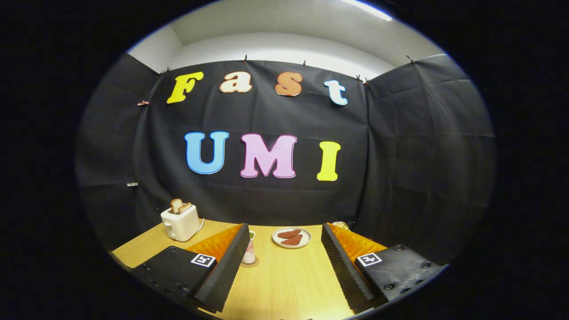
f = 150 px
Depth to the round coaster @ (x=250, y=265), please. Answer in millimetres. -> Approx. 414 mm
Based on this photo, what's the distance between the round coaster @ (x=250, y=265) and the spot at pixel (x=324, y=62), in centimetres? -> Approx. 177.5 cm
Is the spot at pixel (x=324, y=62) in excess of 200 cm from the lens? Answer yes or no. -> No
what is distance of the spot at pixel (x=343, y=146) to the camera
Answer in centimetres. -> Approx. 99.2 cm
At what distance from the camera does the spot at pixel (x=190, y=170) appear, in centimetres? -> Approx. 82.3 cm
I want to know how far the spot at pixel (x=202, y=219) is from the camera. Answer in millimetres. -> Approx. 767 mm
